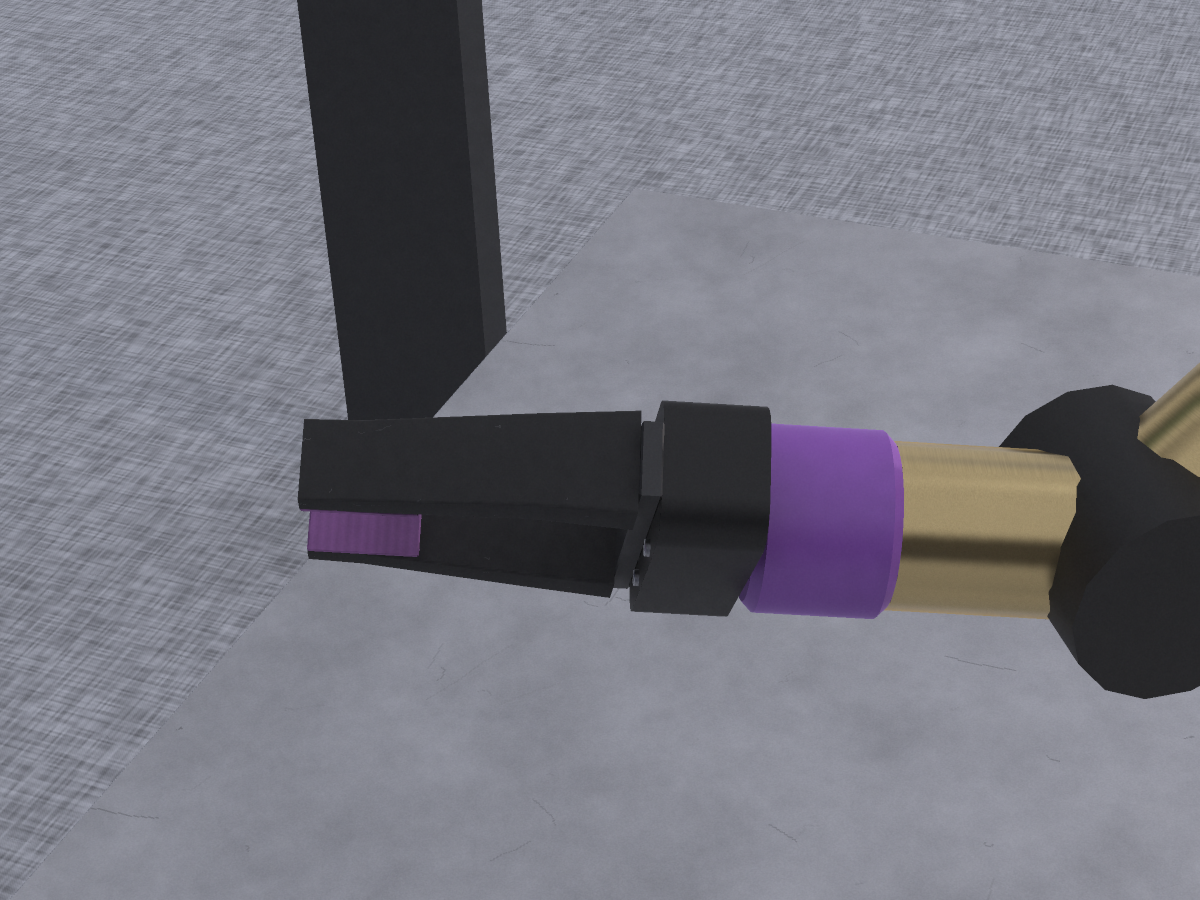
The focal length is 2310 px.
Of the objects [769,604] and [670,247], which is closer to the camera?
[769,604]

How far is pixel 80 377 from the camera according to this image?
2.461 m

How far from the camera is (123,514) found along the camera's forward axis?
2243mm

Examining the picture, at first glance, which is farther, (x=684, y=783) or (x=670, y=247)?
(x=670, y=247)

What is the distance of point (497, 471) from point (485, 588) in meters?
0.417

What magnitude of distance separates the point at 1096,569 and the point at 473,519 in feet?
0.593

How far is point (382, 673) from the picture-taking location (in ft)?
3.206

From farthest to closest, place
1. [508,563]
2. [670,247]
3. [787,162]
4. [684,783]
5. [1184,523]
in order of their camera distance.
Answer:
[787,162] > [670,247] > [684,783] > [508,563] > [1184,523]

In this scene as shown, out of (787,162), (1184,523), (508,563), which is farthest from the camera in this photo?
(787,162)

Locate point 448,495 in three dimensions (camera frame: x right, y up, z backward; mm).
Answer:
(-40, -12, -612)

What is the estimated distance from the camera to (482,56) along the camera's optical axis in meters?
2.000

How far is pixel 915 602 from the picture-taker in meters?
0.648

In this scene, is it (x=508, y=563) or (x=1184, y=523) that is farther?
(x=508, y=563)

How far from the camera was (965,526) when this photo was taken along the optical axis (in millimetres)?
637

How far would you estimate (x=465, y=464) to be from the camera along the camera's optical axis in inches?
24.15

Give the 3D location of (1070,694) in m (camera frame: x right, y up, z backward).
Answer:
(0.193, -0.100, -0.947)

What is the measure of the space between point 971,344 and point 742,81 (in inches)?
74.18

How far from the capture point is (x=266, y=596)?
6.962 feet

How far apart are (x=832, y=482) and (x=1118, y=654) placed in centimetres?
9.3

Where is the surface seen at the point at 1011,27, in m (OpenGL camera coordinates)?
(0.556, 0.571, -3.123)

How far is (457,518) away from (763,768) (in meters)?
0.282

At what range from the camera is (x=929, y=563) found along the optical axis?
0.639 metres

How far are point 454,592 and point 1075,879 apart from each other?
0.307 meters
